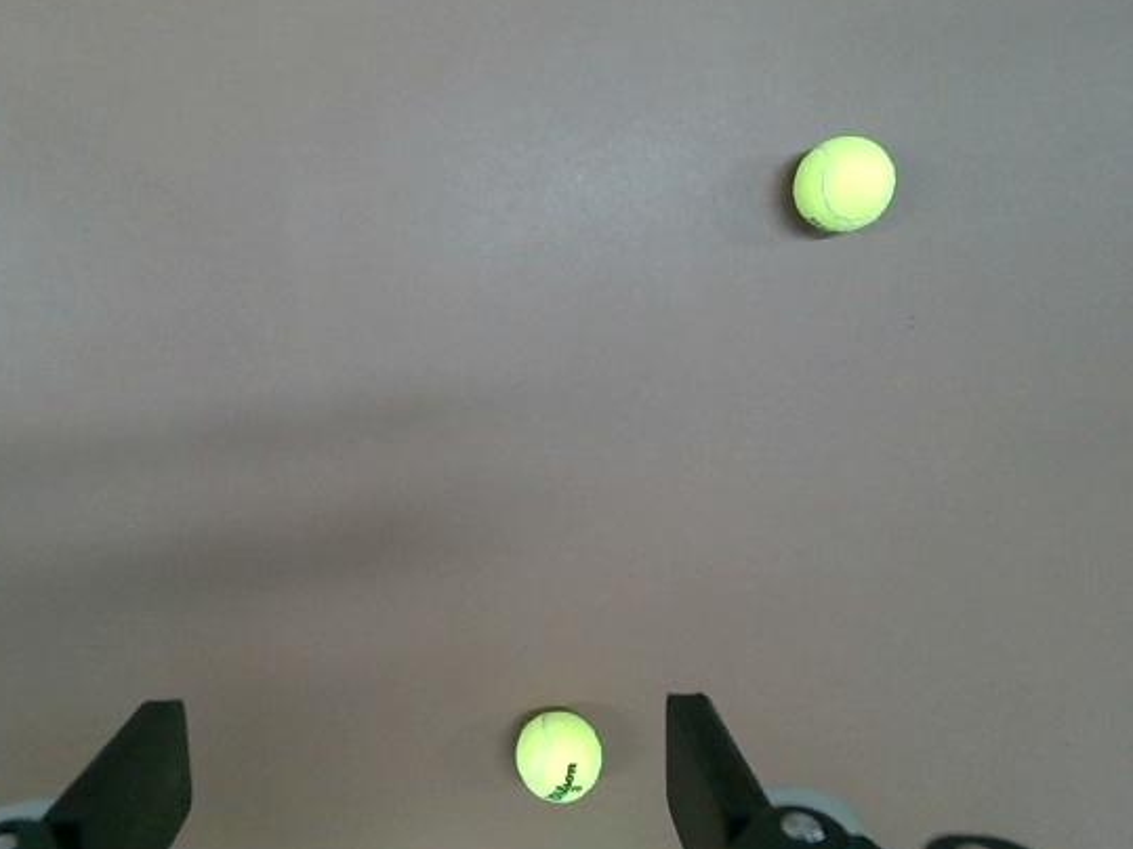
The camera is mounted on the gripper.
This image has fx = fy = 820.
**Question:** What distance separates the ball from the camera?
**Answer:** The ball sits about 63.5 centimeters away.

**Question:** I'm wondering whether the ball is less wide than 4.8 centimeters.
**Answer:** No

